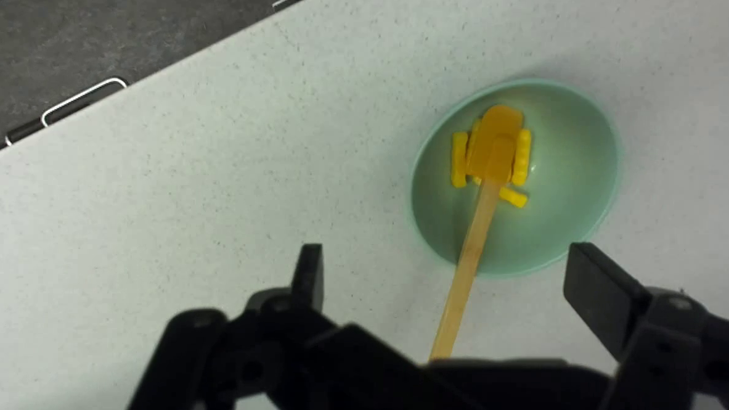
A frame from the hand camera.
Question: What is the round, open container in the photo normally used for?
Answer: It is a bowl, normally used for holding or mixing food.

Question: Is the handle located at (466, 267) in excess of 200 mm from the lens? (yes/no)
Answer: yes

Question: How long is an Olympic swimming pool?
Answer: 50 metres

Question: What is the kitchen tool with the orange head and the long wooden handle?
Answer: It is a spatula.

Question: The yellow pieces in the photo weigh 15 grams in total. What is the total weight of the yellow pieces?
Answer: 15 grams

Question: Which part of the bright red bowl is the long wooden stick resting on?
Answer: The bowl isn't bright red; it is pale green, and the stick rests across its rim.

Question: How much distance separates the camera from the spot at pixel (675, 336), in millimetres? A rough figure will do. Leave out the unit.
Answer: 98

